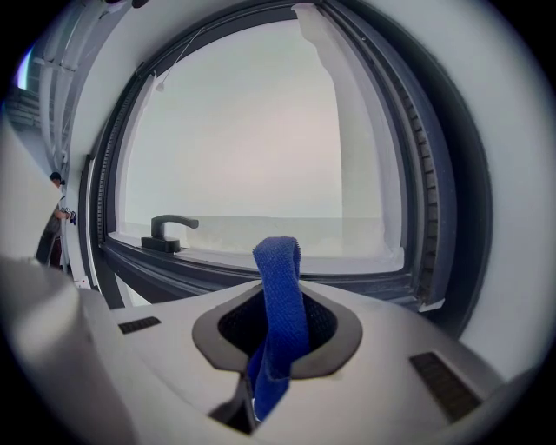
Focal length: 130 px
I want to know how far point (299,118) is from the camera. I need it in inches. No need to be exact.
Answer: 6 in
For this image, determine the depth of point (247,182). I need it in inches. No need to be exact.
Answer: 7 in
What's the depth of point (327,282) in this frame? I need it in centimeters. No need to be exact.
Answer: 11 cm
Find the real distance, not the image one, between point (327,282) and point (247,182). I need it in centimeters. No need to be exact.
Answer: 16 cm
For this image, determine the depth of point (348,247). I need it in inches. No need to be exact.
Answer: 6 in
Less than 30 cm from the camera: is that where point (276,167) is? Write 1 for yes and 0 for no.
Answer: 1
